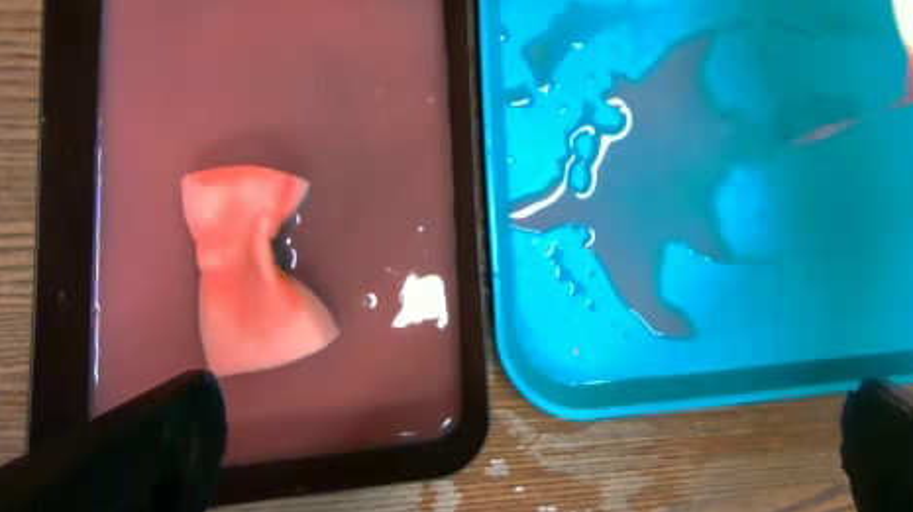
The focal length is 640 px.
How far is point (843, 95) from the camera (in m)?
0.400
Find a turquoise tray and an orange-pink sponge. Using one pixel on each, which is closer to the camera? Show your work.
Turquoise tray: pixel (790, 277), depth ≈ 37.6 cm
Orange-pink sponge: pixel (258, 293), depth ≈ 28.4 cm
Depths: 28.4 < 37.6
Closer to the camera: orange-pink sponge
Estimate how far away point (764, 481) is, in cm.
35.9
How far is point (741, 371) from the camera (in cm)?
36.0
